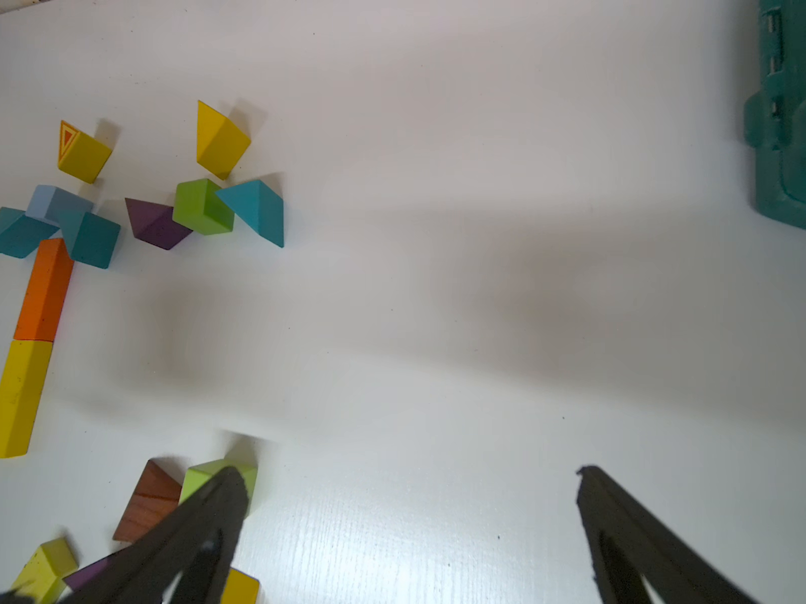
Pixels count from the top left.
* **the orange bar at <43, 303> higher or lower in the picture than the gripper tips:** higher
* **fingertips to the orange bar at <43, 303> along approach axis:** 20 cm
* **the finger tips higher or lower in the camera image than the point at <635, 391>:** lower
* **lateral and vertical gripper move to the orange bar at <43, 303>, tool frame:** left 32 cm, down 5 cm
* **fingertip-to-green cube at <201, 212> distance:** 25 cm
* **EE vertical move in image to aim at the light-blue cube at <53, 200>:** up
